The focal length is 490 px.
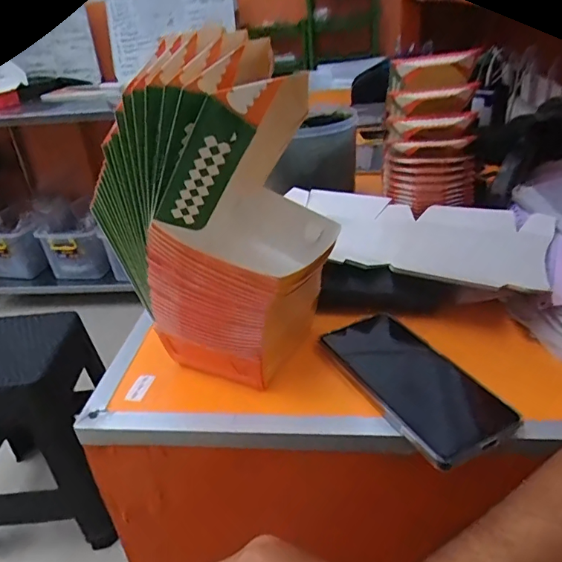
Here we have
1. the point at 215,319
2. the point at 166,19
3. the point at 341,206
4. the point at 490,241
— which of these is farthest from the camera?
the point at 166,19

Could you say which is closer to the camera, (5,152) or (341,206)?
(341,206)

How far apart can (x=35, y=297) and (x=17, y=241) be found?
0.843 ft

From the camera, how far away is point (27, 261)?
82.78 inches

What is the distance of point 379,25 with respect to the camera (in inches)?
76.56

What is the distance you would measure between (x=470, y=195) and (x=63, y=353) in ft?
3.334

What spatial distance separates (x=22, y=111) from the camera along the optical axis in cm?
206.6

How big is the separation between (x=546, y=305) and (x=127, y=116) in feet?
1.210

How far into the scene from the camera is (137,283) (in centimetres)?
40.8

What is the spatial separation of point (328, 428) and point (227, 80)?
0.251 metres

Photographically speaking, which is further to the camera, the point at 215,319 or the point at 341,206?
the point at 341,206

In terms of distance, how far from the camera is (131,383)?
0.426 metres

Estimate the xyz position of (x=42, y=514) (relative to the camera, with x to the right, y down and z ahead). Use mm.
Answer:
(-588, 577, 1220)

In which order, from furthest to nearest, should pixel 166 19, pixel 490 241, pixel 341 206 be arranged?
1. pixel 166 19
2. pixel 341 206
3. pixel 490 241

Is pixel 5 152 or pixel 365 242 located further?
pixel 5 152

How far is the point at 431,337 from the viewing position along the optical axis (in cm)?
46.7

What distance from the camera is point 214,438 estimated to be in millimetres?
379

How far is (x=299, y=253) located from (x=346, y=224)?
0.231 m

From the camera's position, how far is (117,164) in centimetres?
35.0

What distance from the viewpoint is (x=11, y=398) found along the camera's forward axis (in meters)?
1.231

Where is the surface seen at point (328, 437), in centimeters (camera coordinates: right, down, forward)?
(3.5, 11.6, 36.5)

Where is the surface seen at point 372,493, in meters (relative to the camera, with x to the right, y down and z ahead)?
(0.085, 0.200, 0.463)

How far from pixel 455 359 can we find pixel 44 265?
202.1 cm
